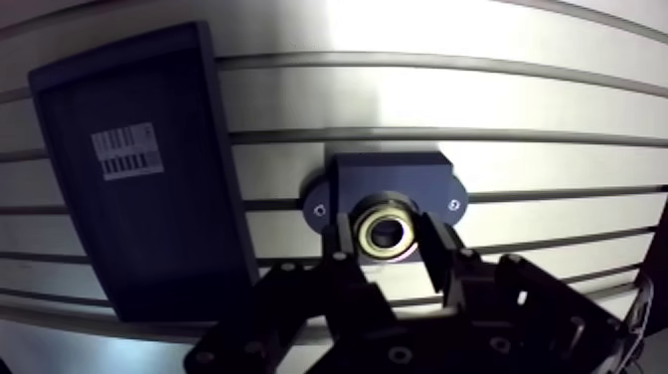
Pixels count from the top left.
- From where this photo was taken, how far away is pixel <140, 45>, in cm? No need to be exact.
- 19 cm from the camera.
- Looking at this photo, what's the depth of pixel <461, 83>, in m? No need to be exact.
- 0.23 m, roughly.
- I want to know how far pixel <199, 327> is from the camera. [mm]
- Roughly 316 mm.
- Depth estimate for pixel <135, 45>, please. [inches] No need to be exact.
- Somewhere near 7 in.
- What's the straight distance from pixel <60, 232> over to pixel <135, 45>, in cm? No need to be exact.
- Straight line: 19 cm.
